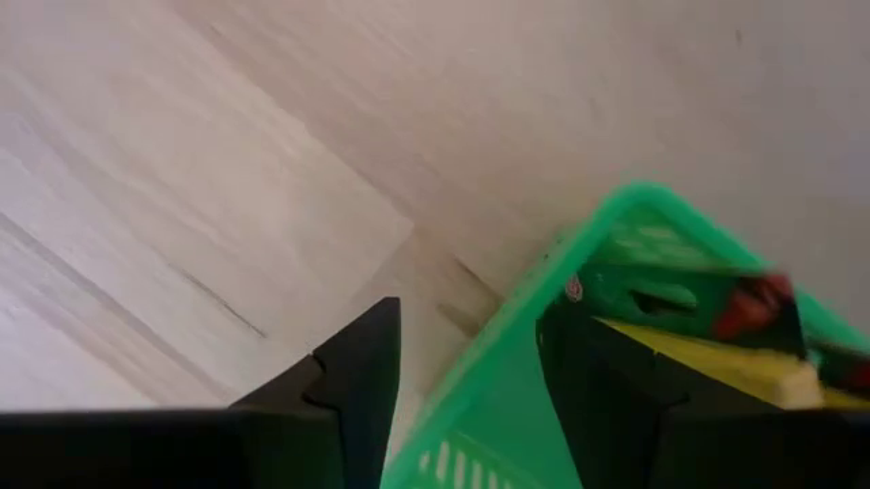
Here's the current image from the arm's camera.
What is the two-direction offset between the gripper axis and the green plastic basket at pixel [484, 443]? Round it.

Right: 1 centimetre / down: 7 centimetres.

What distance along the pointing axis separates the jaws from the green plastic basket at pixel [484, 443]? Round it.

3 centimetres.

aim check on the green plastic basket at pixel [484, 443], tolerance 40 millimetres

No.

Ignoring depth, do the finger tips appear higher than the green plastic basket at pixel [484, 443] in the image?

Yes.

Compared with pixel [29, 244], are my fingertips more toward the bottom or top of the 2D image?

The fingertips are closer to the bottom edge than pixel [29, 244].

